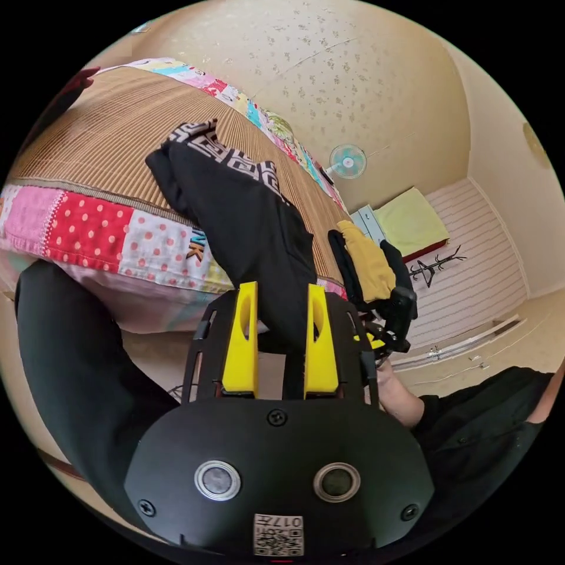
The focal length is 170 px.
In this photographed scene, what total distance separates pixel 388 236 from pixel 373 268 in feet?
7.121

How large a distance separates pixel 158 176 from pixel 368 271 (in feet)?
2.400

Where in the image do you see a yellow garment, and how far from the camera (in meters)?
(367, 259), 0.657 meters

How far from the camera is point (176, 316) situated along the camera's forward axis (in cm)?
35.2

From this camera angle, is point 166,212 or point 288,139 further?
point 288,139

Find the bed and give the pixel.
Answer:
(88, 229)

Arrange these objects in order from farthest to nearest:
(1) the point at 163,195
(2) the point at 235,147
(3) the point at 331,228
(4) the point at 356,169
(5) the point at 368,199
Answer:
(5) the point at 368,199 > (4) the point at 356,169 > (3) the point at 331,228 > (2) the point at 235,147 > (1) the point at 163,195

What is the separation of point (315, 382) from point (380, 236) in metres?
2.731

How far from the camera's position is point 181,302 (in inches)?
10.87

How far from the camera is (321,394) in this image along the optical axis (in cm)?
6.0

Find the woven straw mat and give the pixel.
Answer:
[88,135]

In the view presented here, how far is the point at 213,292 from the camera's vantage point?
28.6 cm

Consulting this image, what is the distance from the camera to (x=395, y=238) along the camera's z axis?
86.23 inches

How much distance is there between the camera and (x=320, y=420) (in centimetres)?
4.5

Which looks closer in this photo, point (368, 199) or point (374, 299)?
point (374, 299)

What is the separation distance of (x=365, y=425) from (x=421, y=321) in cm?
287.6

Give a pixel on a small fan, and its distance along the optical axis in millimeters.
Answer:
[347,162], 1468 millimeters

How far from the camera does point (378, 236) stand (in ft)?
7.385

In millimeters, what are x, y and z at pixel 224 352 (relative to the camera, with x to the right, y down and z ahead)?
(-29, 30, 73)

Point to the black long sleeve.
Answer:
(247, 218)

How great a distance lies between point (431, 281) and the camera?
1956mm

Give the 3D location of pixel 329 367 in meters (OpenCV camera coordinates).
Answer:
(0.020, 0.036, 0.069)
